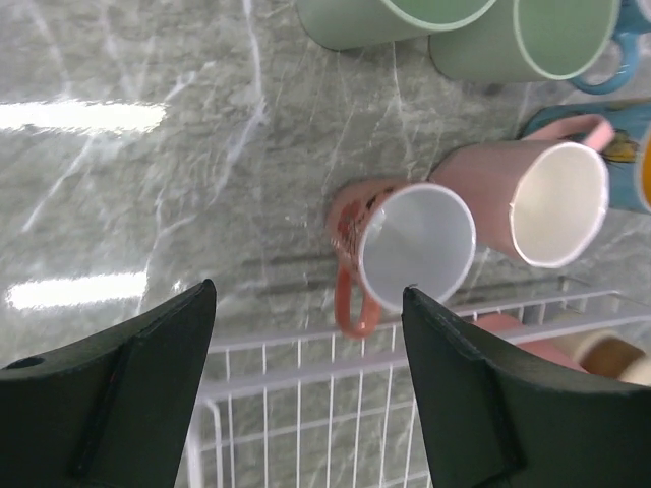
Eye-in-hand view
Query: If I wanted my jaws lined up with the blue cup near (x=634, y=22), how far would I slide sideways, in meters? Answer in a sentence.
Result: The left/right gap between the gripper fingers and the blue cup near (x=634, y=22) measures 0.210 m right.
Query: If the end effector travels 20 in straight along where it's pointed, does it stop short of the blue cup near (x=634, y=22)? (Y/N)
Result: N.
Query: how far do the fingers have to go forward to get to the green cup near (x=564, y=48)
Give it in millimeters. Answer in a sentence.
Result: Ignoring sideways offset, the green cup near (x=564, y=48) is ahead of the fingertips along the tool axis by 185 mm.
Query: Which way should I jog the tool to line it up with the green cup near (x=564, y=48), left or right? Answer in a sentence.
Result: To reach the green cup near (x=564, y=48), the hand has to go right.
